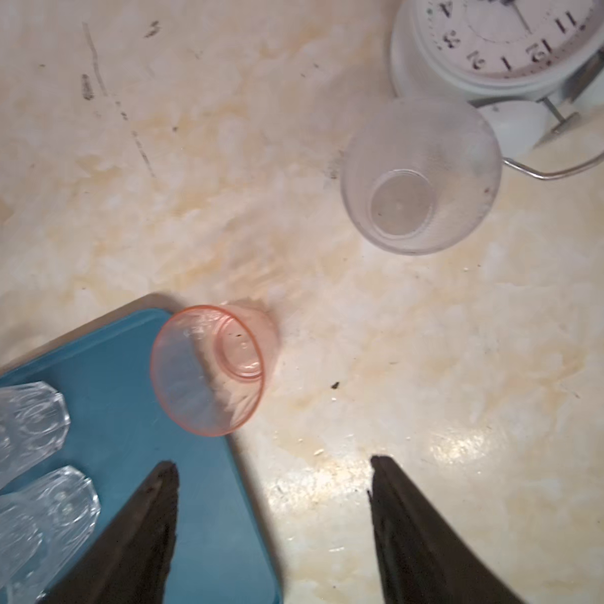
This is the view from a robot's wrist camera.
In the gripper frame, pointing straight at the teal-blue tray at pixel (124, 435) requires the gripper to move down.
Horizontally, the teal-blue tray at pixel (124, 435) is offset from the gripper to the left.
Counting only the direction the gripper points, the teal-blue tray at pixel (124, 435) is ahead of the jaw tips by 6 in.
